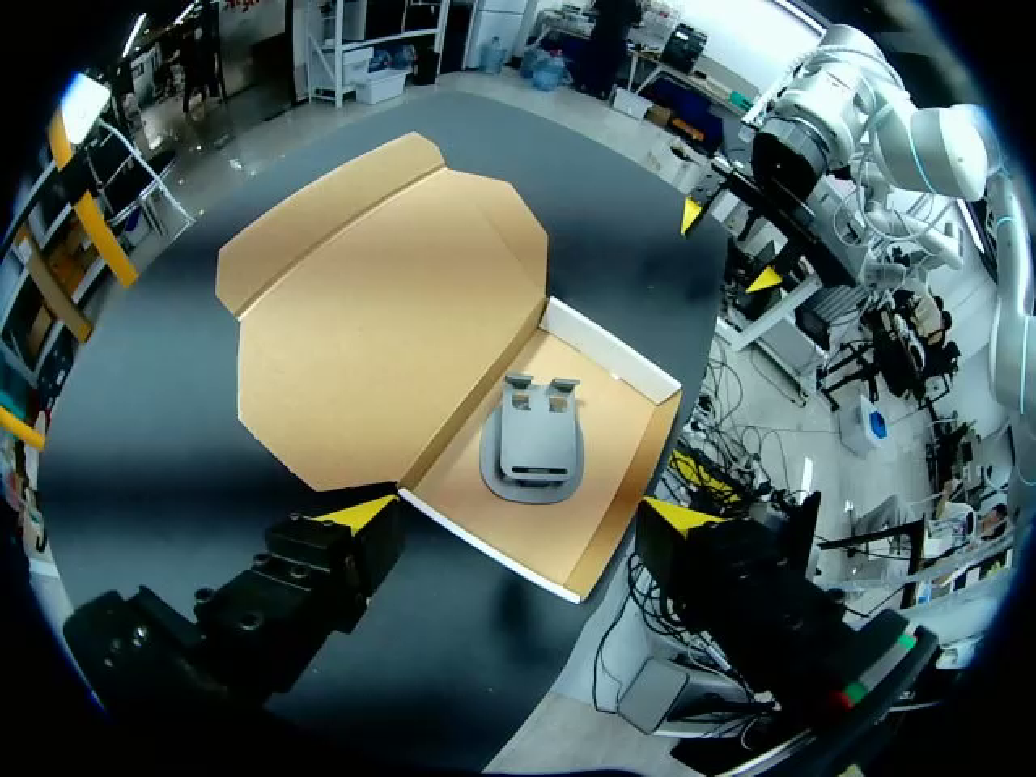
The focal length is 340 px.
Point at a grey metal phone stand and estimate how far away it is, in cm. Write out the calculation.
Position in the image: (530, 452)
Edge pixels: (481, 438), (581, 438)
Span in pixels = 581 - 481 = 100 px
Actual span ≈ 7.6 cm
Distance = focal length · actual span / span in pixels = 340 · 7.6 / 100 = 25.8 cm
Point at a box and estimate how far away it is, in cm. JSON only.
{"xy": [386, 300], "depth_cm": 19.6}
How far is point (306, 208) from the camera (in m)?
0.156
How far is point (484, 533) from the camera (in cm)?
22.8
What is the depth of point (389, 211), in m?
0.198
